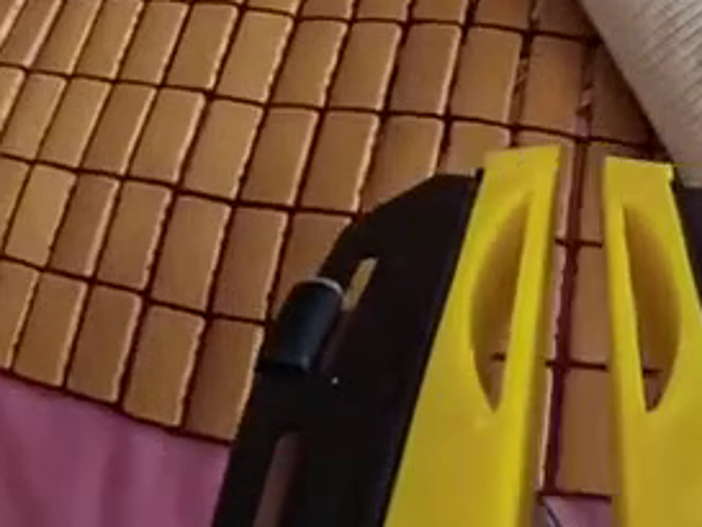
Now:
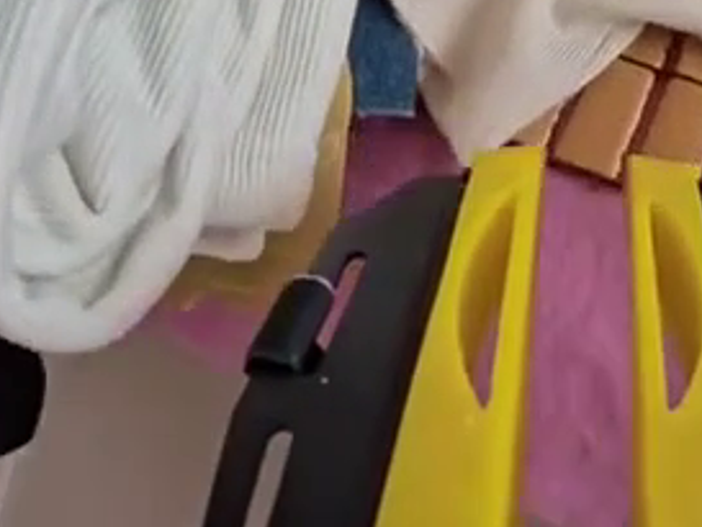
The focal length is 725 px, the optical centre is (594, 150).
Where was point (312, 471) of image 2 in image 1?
on the gripper
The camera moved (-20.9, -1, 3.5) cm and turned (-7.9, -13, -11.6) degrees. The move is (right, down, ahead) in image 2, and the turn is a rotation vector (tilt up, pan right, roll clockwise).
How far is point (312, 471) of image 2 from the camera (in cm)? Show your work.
Same point in image 1: it moves with the camera, so can't triangulate
Estimated depth ≈ 6.9 cm
